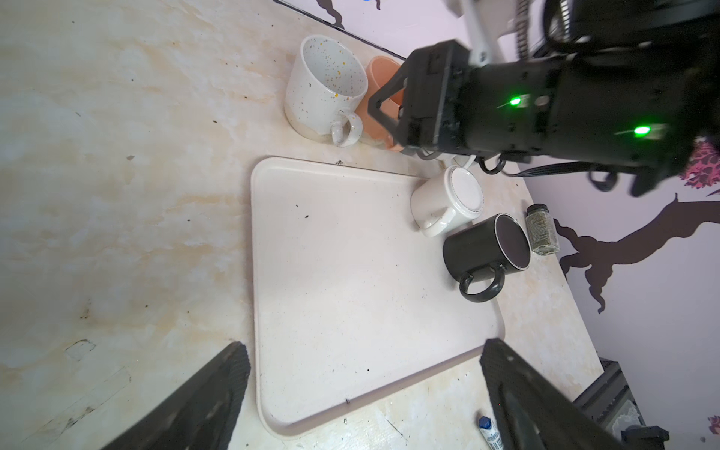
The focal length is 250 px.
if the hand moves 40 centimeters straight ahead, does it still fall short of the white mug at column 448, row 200 no
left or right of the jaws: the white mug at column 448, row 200 right
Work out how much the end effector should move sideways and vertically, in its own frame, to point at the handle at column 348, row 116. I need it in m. left 0.015 meters, then up 0.051 meters
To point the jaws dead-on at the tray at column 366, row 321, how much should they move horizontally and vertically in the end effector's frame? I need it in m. right 0.005 meters, then down 0.157 meters
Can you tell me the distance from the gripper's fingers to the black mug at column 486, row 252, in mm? 310 millimeters
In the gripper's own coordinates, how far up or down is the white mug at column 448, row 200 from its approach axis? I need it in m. down 0.053 meters
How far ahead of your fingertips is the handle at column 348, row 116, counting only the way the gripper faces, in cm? 25.5 centimeters
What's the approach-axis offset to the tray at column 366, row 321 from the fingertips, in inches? 6.2 inches
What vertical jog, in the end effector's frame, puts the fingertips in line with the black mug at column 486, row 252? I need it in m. down 0.114 meters
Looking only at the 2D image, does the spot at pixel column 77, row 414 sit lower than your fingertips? yes
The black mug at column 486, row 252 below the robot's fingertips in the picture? no
